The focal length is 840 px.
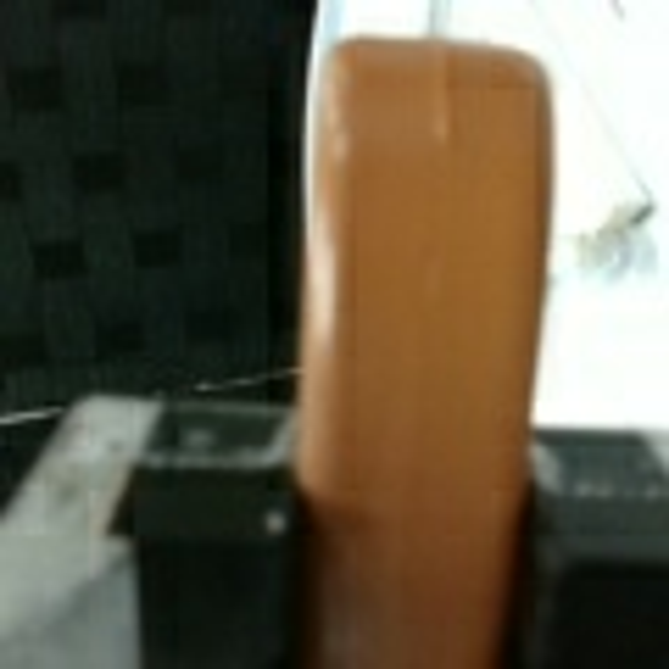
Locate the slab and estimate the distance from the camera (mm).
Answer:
(426,348), 54 mm

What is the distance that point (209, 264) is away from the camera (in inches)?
26.95

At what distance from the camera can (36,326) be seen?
662mm

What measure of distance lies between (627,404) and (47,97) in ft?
1.754

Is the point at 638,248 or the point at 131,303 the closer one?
the point at 638,248

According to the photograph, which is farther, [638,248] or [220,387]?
[220,387]

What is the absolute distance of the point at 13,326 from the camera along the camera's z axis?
0.657 m

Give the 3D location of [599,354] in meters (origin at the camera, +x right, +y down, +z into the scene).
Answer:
(0.050, -0.002, 0.179)

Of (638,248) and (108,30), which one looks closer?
(638,248)

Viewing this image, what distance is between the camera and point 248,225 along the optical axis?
26.82 inches

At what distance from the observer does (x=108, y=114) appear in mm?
615

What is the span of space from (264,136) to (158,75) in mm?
88

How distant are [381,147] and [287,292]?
67.0 centimetres

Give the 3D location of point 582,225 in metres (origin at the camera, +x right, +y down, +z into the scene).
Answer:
(0.048, -0.029, 0.183)

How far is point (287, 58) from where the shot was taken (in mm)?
635

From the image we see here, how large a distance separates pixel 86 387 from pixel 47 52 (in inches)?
10.13

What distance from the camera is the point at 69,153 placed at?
618 millimetres

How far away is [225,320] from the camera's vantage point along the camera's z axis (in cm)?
71.1
